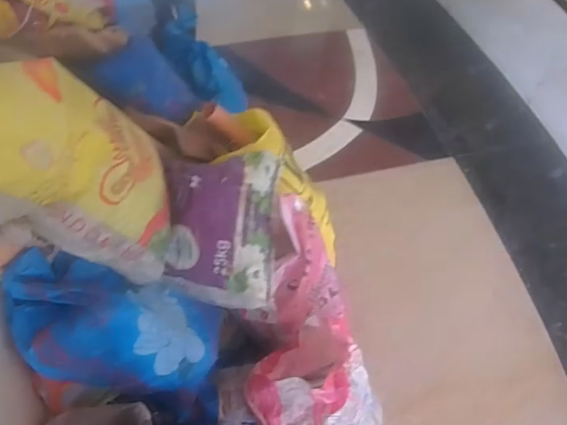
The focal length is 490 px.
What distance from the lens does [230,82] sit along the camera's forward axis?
171.3cm

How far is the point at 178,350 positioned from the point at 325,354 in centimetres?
33.0

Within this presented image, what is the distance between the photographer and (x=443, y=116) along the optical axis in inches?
80.13

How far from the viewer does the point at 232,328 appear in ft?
4.294

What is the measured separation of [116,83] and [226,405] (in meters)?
0.771

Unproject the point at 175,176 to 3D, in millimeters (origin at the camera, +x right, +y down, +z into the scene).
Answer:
(-236, -80, 1060)

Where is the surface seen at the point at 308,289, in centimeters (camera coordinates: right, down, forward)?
(5.9, 18.2, 116.3)

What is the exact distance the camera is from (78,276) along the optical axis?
2.958 ft

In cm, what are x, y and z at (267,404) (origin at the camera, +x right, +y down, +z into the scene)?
(-3.2, 42.2, 102.5)

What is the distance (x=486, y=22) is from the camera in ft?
7.143

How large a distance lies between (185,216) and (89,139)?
0.349m

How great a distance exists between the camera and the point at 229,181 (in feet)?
3.366

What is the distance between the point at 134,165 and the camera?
84.1 cm

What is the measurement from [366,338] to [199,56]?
1.075m

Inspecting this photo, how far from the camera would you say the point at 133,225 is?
0.891 metres

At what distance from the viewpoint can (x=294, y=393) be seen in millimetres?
937
